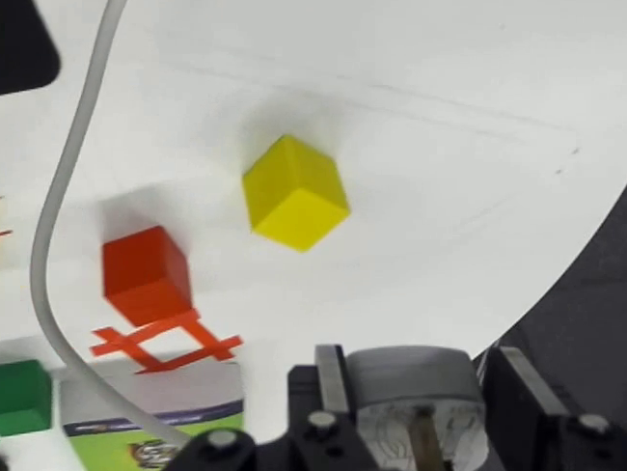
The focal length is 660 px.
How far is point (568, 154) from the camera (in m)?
0.499
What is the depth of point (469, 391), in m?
0.157
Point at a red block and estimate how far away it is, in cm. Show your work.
Pixel: (146, 273)
Edges: (131, 235), (158, 320)
Span in the image = sqrt((158 - 131)**2 + (320 - 235)**2) = 89 px
True span ~ 6.5 cm
Depth = focal length * true span / span in the image = 660 * 6.5 / 89 = 48.2 cm
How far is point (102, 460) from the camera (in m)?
0.683
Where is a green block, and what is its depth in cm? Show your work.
Pixel: (16, 387)
Edges: (11, 363), (21, 433)
Span in the image = sqrt((21 - 11)**2 + (433 - 363)**2) = 71 px
True span ~ 6.4 cm
Depth = focal length * true span / span in the image = 660 * 6.4 / 71 = 59.5 cm
